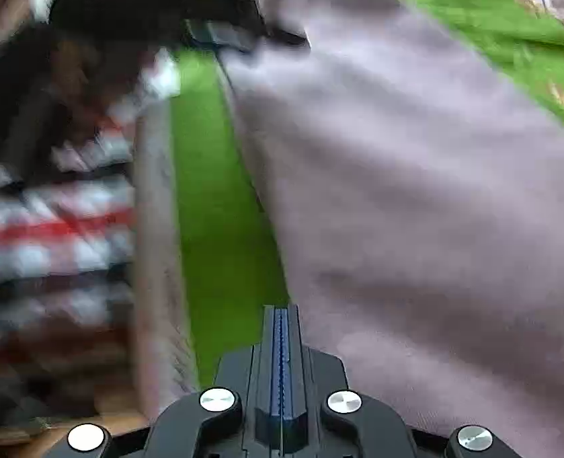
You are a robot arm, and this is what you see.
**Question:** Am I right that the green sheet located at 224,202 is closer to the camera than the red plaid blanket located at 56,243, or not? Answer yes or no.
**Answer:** Yes.

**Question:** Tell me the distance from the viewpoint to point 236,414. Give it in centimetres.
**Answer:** 8.0 centimetres.

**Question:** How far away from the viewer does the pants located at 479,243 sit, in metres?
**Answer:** 0.155 metres.

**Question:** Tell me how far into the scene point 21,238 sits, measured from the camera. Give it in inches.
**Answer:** 16.9 inches.

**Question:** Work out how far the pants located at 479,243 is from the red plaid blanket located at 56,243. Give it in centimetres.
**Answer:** 43.2 centimetres.

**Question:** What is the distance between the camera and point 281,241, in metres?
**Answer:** 0.191 metres.

